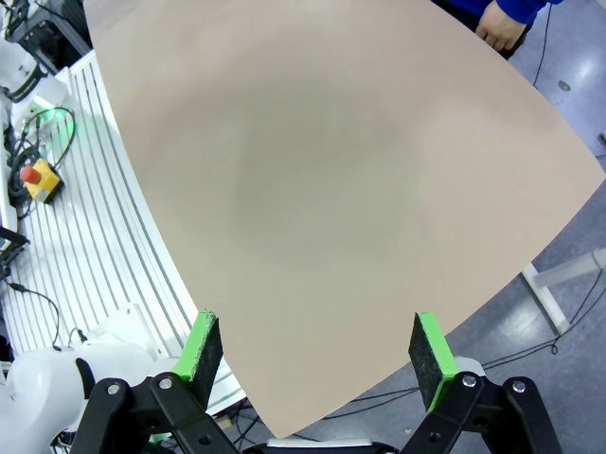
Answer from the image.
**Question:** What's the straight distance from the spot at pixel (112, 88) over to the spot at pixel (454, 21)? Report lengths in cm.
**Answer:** 63.8 centimetres.

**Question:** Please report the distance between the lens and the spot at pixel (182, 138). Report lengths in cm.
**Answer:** 47.1 centimetres.

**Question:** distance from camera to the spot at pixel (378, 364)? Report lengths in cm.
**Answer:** 35.4 centimetres.

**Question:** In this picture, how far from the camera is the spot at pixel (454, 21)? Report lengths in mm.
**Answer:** 478 millimetres.

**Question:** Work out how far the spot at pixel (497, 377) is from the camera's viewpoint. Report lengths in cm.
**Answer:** 107.8 centimetres.

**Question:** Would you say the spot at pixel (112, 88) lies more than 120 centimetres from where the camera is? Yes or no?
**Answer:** No.

